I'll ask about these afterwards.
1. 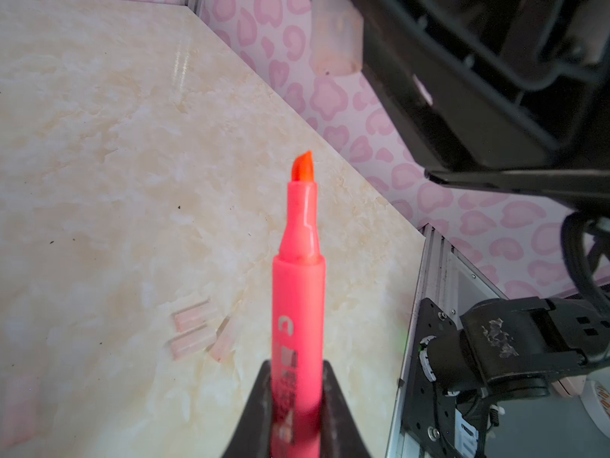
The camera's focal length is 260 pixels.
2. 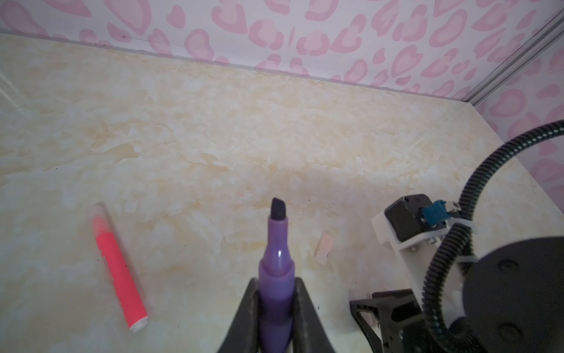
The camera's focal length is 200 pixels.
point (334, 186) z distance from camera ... 323 millimetres
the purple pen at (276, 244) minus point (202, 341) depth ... -125 millimetres
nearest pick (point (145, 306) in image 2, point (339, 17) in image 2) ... point (145, 306) in image 2
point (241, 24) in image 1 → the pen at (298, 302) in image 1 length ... 692 millimetres
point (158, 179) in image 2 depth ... 265 millimetres
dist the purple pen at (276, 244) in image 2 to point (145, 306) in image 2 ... 208 millimetres
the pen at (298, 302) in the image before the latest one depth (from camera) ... 67 millimetres
